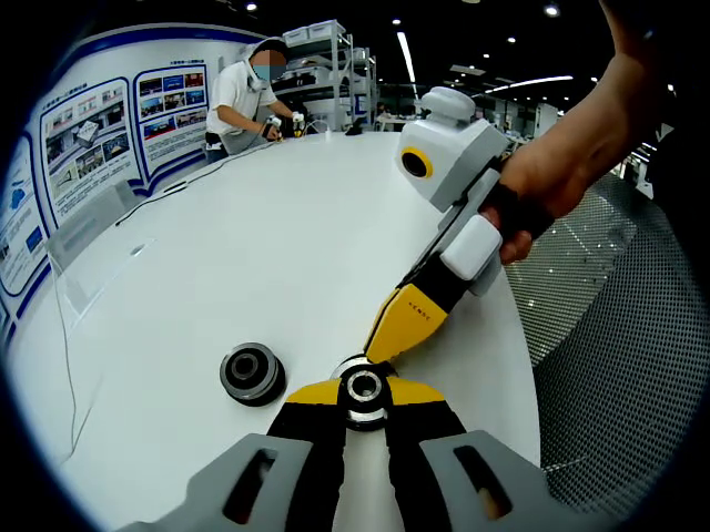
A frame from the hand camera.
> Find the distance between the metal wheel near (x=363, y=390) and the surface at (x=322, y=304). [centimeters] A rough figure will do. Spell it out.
Nine centimetres
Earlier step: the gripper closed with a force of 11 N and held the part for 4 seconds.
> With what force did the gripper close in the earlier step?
11 N
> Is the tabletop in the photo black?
No, the tabletop is white.
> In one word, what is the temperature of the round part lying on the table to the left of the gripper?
Unknown
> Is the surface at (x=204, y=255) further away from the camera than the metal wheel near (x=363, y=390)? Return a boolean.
True
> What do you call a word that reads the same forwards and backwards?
A palindrome
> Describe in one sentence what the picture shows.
A gripper with yellow-tipped jaws holds a round metal part at a white table while another hand-held yellow-tipped gripper touches the part, and a person in a white top and dark cap stands at the far end.
